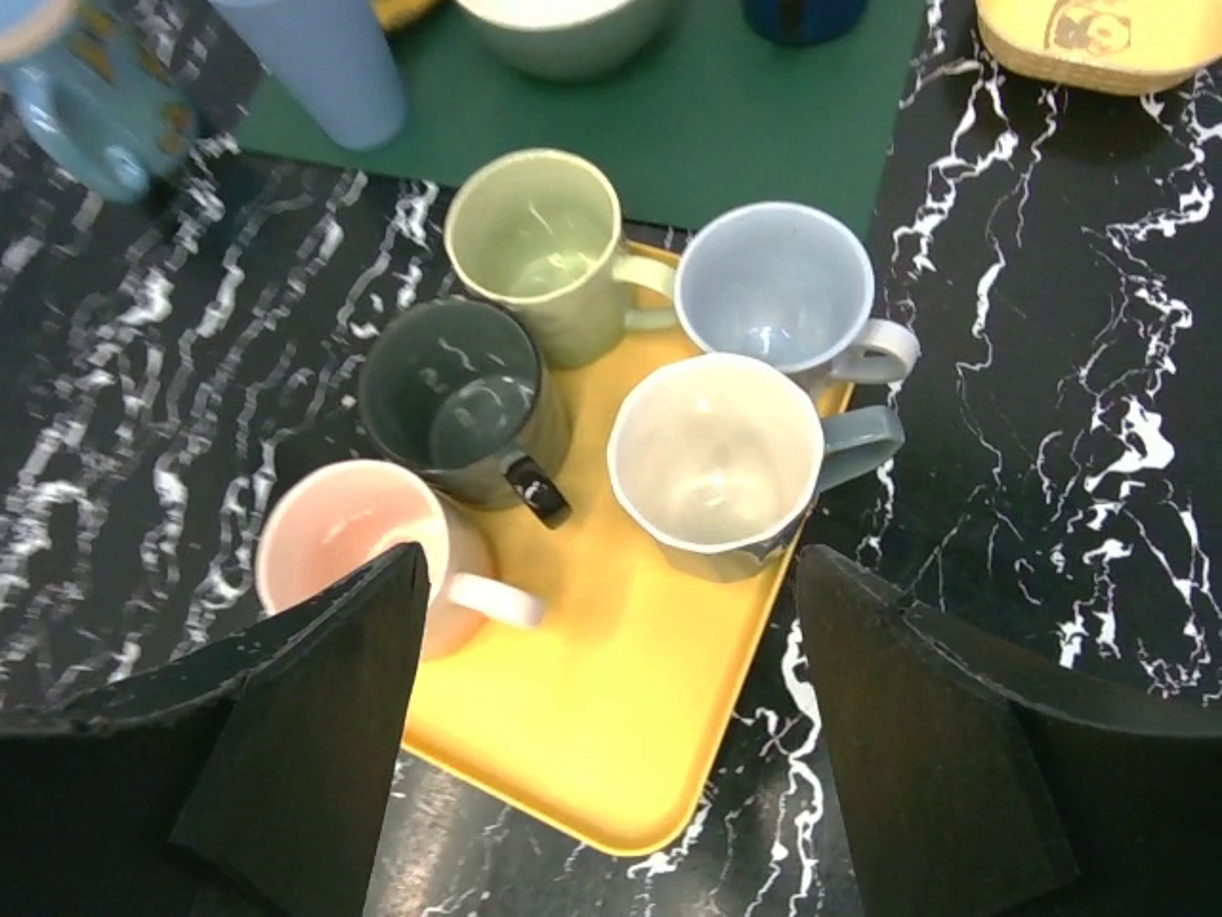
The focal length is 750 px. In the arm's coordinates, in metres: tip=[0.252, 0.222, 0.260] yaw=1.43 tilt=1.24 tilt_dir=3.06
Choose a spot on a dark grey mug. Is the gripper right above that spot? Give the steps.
Dark grey mug: pixel (461, 400)
Where the gripper would land: (701, 674)
Gap right in the picture ≈ -0.124 m
Gap up in the picture ≈ 0.148 m
Picture right, in the arm's axes = (cos(yaw), sin(yaw)) = (cos(1.43), sin(1.43)) = (0.140, 0.990)
Picture up, in the arm's axes = (-sin(yaw), cos(yaw)) = (-0.990, 0.140)
Move = gap right · picture right + gap up · picture up = -0.124 · (0.140, 0.990) + 0.148 · (-0.990, 0.140) = (-0.164, -0.102) m
Goal = tip + move = (0.252, 0.222) + (-0.164, -0.102) = (0.088, 0.120) m
Distance to move = √((-0.164)² + (-0.102)²) = 0.193 m
Lined up (within 0.02 m)? 0.193 ≥ 0.02, so no
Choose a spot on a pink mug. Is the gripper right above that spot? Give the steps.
Pink mug: pixel (358, 507)
Where the gripper would land: (701, 674)
Gap right in the picture ≈ -0.152 m
Gap up in the picture ≈ 0.072 m
Picture right, in the arm's axes = (cos(yaw), sin(yaw)) = (cos(1.43), sin(1.43)) = (0.140, 0.990)
Picture up, in the arm's axes = (-sin(yaw), cos(yaw)) = (-0.990, 0.140)
Move = gap right · picture right + gap up · picture up = -0.152 · (0.140, 0.990) + 0.072 · (-0.990, 0.140) = (-0.093, -0.140) m
Goal = tip + move = (0.252, 0.222) + (-0.093, -0.140) = (0.159, 0.082) m
Distance to move = √((-0.093)² + (-0.140)²) = 0.168 m
Lined up (within 0.02 m)? 0.168 ≥ 0.02, so no
